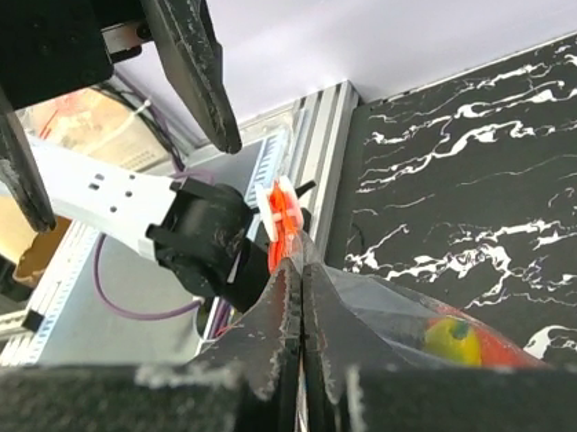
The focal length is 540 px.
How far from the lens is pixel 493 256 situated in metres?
0.427

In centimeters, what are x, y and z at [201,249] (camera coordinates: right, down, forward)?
(-7.2, 2.8, 45.2)

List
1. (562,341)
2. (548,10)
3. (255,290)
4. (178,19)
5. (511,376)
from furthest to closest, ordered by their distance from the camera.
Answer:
(548,10), (255,290), (562,341), (178,19), (511,376)

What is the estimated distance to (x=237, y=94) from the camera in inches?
30.59

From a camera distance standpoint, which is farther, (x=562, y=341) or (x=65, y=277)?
(x=65, y=277)

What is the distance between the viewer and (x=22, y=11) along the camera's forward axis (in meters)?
0.175

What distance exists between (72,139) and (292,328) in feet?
2.821

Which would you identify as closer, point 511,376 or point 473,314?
point 511,376

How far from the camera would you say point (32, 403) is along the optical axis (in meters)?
0.034

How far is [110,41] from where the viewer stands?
0.197 m

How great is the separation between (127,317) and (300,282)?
61.6cm

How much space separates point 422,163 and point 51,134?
612 mm

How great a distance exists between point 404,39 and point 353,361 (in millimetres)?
617

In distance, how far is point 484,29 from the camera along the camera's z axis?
0.597 m

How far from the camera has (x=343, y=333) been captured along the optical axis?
0.302ft

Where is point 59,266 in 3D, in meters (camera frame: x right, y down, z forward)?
(-0.384, 0.084, 0.922)

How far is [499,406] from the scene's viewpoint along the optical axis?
0.032m

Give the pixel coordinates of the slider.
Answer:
(282, 212)
